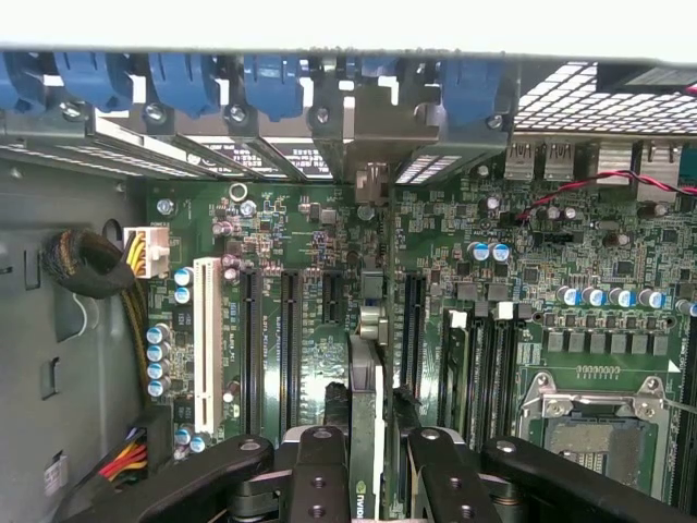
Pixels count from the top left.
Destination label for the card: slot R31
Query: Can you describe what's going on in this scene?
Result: A black two-fingered gripper is working inside an open metal computer case, with a graphics card between its fingers. Below it is a green circuit board with expansion slots, small capacitors and a metal-framed processor socket. Bundled cables run along the left side, and a row of blue parts lines the top edge of the case.
Query: How far from the camera would you say the short black connector at 328,296 is in cm?
Result: 21.3
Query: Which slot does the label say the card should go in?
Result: Slot R31
Query: Estimate the real-world distance between the green motherboard at 316,229 and the white connector at 203,327. Use cm.
Result: 7.3
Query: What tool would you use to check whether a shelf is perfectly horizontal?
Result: A spirit level
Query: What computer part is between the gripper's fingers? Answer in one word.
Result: GPU
